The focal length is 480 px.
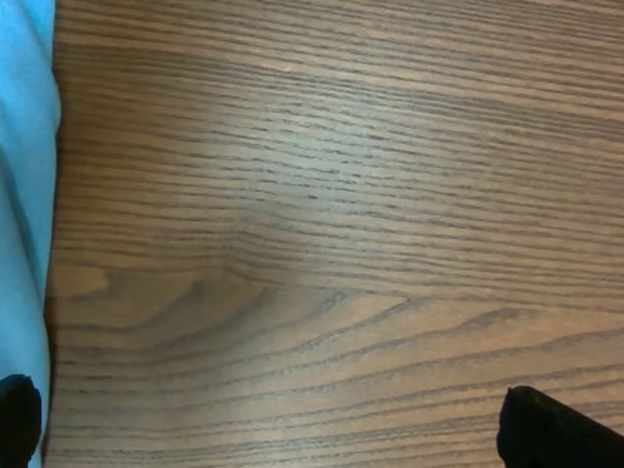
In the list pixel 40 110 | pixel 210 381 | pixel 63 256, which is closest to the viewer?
pixel 40 110

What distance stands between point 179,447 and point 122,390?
37mm

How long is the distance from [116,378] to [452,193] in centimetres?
16.7

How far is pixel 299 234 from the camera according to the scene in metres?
0.208

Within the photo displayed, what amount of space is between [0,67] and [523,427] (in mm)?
189

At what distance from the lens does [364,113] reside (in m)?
0.205

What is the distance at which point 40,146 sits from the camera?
0.171 m

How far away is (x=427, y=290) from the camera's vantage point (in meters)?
0.224

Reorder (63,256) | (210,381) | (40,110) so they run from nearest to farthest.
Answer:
(40,110)
(63,256)
(210,381)

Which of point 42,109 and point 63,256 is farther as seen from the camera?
point 63,256

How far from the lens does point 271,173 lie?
0.201 meters

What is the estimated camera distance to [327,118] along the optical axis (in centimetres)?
20.2

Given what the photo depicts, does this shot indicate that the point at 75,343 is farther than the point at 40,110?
Yes

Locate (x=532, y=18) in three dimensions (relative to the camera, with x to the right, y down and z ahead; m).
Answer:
(0.094, -0.092, 0.213)

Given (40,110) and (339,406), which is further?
(339,406)

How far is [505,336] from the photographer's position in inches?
9.30

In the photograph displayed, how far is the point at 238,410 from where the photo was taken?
0.215 metres

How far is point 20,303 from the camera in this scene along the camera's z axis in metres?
0.177

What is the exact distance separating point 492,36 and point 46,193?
0.194 metres

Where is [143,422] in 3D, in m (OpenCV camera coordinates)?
(-0.075, 0.083, 0.207)

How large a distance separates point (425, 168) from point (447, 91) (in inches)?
1.33

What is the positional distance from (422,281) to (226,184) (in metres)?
0.098

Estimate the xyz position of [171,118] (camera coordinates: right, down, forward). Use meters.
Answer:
(-0.056, -0.046, 0.189)
